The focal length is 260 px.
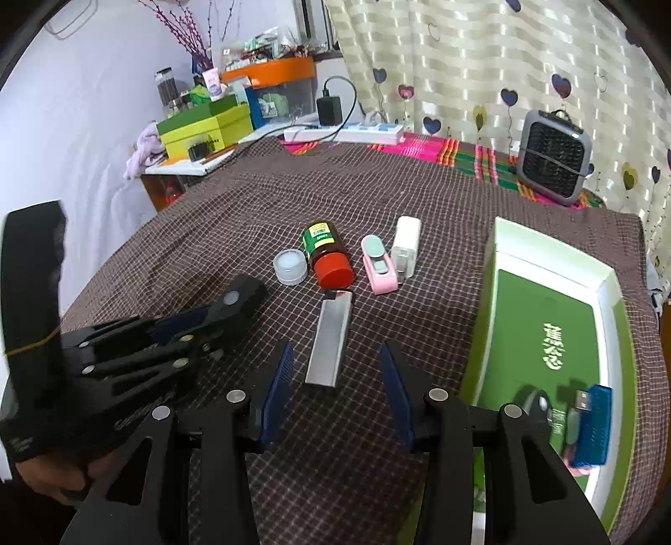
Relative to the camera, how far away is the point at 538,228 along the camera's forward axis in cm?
22.5

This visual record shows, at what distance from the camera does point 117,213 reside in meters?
0.801

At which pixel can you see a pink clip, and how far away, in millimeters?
(380, 264), 193 millimeters

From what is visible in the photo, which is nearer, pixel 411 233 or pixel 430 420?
pixel 430 420

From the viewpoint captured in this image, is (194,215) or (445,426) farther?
(194,215)

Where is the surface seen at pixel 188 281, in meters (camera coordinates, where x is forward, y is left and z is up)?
(0.228, 0.146, -0.001)

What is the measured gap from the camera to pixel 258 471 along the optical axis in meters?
0.115

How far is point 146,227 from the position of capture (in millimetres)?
332

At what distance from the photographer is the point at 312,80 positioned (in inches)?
25.87

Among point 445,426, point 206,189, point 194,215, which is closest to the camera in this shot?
point 445,426

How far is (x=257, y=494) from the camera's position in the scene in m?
0.105

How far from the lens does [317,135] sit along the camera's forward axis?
0.467 meters

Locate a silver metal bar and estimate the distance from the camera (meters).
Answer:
[328, 341], 0.166 meters

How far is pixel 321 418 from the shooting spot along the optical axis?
0.454 feet

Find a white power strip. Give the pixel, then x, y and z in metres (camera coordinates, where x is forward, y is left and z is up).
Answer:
(344, 133), at (0.448, -0.020, 0.290)

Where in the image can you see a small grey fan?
(552, 157)

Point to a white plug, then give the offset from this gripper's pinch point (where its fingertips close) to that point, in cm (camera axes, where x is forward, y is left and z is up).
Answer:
(406, 245), offset (5.4, -5.2, 6.2)

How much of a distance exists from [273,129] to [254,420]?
76.5 centimetres

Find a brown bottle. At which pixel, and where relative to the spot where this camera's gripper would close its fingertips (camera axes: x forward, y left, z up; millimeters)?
[325,252], offset (65, 7, 58)

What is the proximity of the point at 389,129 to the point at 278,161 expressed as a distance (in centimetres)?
22.4

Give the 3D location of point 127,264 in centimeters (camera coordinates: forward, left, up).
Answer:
(27.1, 28.5, 2.3)

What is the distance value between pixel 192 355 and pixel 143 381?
0.033 meters

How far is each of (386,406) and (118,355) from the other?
176 millimetres
